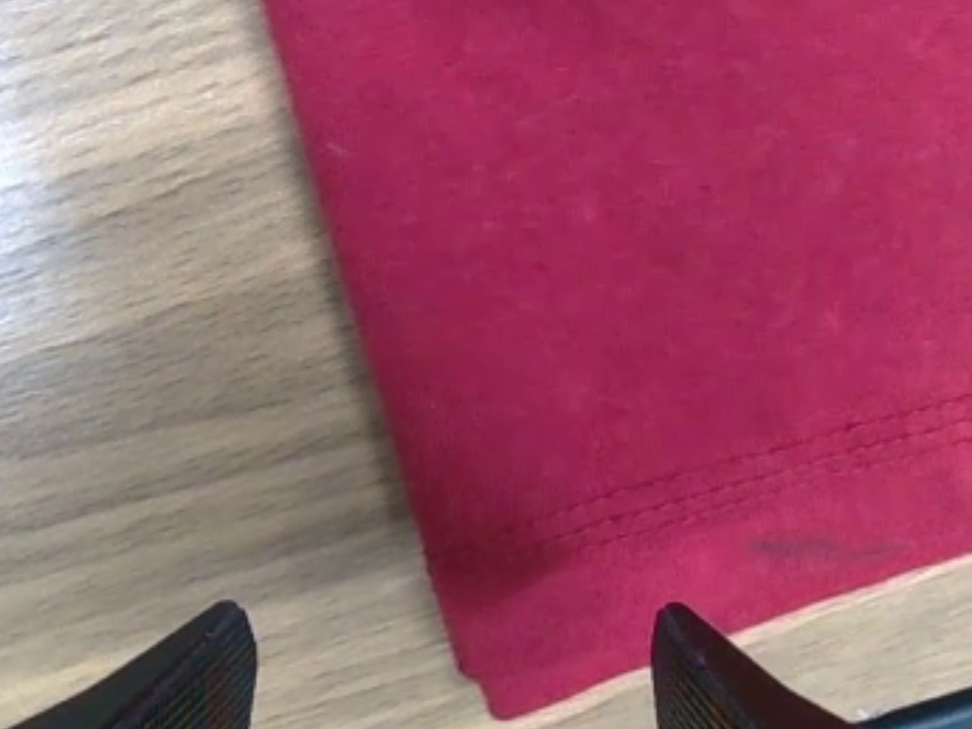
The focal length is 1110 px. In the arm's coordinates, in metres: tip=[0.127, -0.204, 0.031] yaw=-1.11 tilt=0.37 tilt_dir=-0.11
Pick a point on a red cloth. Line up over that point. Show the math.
Red cloth: at (843, 192)
Spot straight below the gripper: (422, 542)
Offset right in the picture ≈ 0.059 m
Offset up in the picture ≈ 0.049 m
Picture right, in the arm's axes = (cos(yaw), sin(yaw)) = (cos(-1.11), sin(-1.11)) = (0.445, -0.896)
Picture up, in the arm's axes = (-sin(yaw), cos(yaw)) = (0.896, 0.445)
Move = offset right * picture right + offset up * picture up = 0.059 * (0.445, -0.896) + 0.049 * (0.896, 0.445) = (0.070, -0.031) m
Goal = tip + move = (0.127, -0.204) + (0.070, -0.031) = (0.197, -0.235) m
Distance to move = sqrt(0.070^2 + (-0.031)^2) = 0.077 m
Lined up before the move (within 0.02 m)? 0.077 >= 0.02, so no
